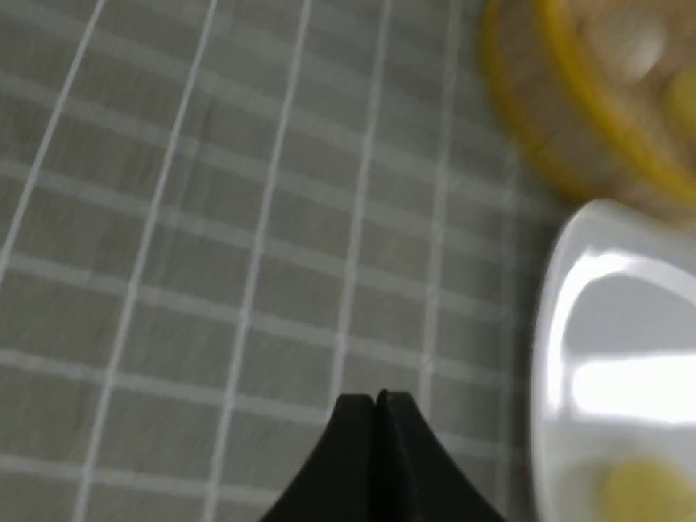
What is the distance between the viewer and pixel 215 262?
0.289m

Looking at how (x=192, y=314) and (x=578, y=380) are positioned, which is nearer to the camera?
(x=192, y=314)

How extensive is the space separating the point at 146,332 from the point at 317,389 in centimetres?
7.9

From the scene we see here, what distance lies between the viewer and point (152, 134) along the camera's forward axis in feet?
0.961

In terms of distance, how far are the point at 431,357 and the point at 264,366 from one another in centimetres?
8.8

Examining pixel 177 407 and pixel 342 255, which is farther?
pixel 342 255

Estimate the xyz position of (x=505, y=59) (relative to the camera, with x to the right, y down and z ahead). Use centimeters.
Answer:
(9.5, -12.2, 39.9)

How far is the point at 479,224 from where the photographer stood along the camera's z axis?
365mm

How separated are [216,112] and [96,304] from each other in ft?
0.355

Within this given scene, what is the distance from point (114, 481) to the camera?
248 millimetres

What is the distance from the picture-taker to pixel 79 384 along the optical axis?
251 millimetres

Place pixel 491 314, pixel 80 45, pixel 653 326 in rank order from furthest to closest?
pixel 653 326 > pixel 491 314 > pixel 80 45

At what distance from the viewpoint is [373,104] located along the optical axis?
35.8 cm

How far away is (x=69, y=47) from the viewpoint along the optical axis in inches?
11.35

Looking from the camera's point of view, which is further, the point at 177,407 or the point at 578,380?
the point at 578,380

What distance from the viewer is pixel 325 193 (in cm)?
32.5

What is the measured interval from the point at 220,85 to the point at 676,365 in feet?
1.010

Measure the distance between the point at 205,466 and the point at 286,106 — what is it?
17.7 centimetres

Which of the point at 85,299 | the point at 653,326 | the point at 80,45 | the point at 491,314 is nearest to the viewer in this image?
the point at 85,299

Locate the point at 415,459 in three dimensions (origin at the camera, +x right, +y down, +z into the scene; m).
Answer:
(0.009, 0.027, 0.089)

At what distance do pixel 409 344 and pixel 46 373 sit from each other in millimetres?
162

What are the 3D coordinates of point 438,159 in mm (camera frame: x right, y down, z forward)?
(51, -57, 367)

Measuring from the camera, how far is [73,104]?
28.1cm
